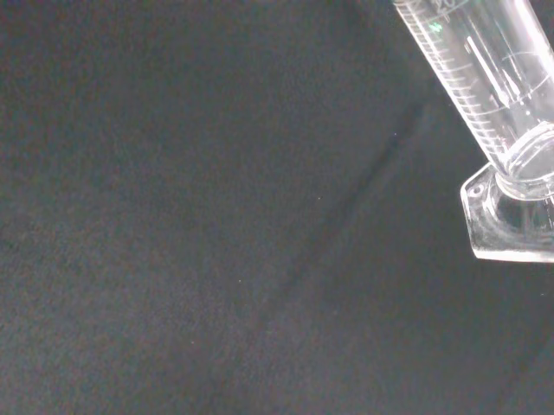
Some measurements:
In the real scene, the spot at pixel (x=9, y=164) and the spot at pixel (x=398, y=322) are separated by 25 cm, point to point.
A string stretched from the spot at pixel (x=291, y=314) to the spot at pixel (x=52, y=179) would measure 15 cm.
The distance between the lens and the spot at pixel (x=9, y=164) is 24 cm.
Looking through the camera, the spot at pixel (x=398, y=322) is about 36 cm away.
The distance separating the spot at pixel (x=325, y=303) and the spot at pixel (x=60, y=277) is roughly 15 cm.
